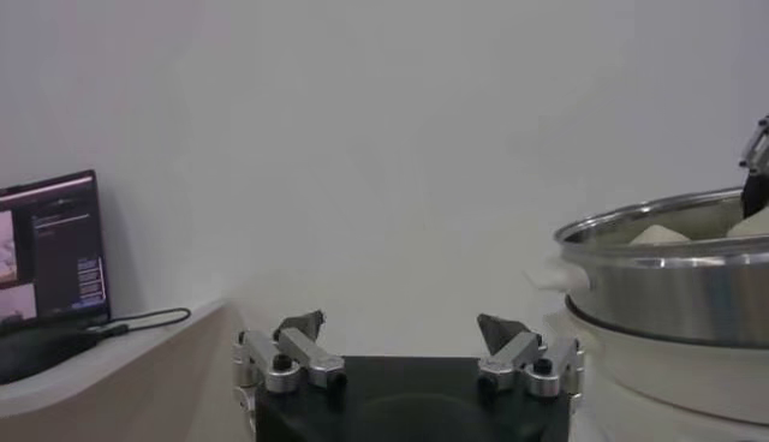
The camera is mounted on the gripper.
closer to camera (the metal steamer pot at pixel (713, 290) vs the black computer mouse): metal steamer pot
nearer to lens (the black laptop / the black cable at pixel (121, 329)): black cable
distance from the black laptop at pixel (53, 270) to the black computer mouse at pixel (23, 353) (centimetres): 31.0
